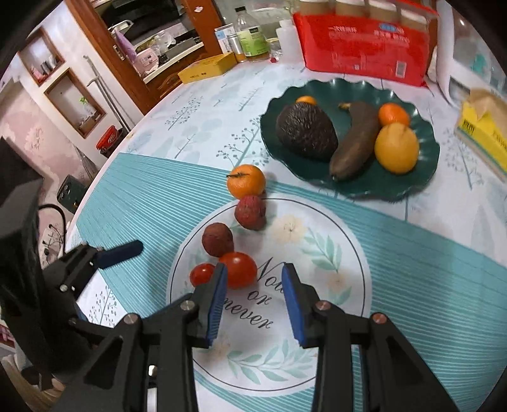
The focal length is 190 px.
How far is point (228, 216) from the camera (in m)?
0.21
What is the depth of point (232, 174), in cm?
19.6
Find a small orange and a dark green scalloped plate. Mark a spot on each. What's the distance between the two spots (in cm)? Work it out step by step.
Small orange: pixel (247, 179), depth ≈ 18.6 cm
Dark green scalloped plate: pixel (374, 182), depth ≈ 16.7 cm
Gap in the image plane ≈ 12.8 cm
Depth gap = 18.6 - 16.7 = 1.9 cm
Distance = √(gap in the image plane² + depth gap²) = √(12.8² + 1.9²) = 12.9 cm
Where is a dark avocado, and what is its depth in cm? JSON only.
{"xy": [303, 129], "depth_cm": 17.3}
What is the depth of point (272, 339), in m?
0.14
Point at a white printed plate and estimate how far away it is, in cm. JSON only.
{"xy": [256, 357], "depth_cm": 13.7}
